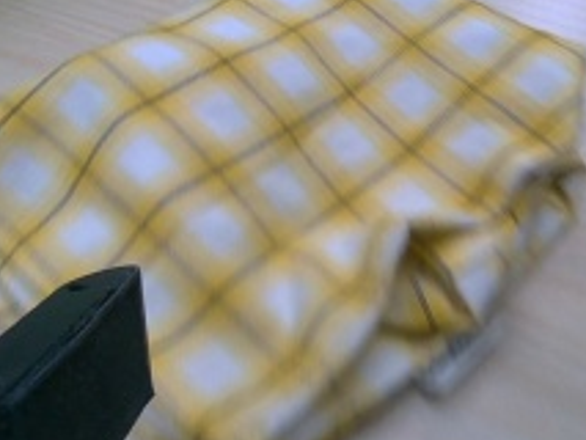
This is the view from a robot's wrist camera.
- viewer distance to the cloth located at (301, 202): 193 mm
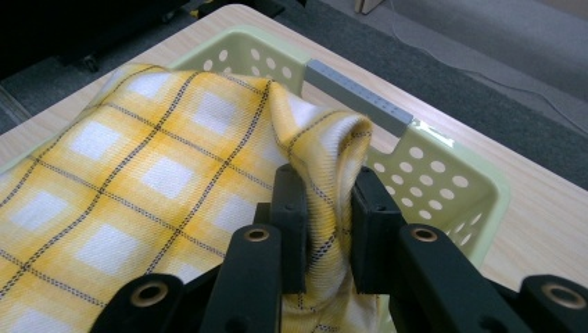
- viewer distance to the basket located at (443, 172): 182 mm
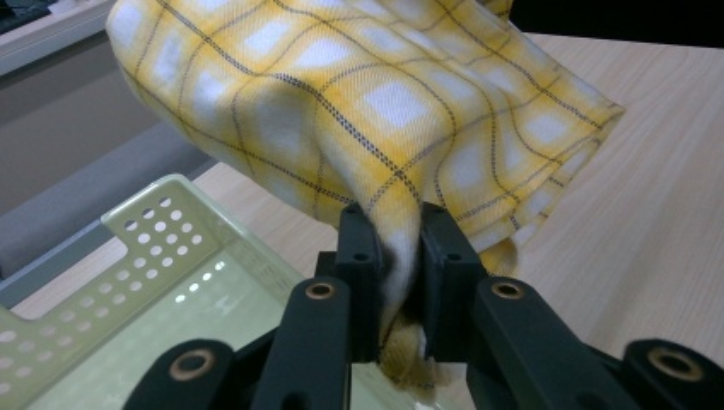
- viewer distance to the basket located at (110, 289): 291 mm
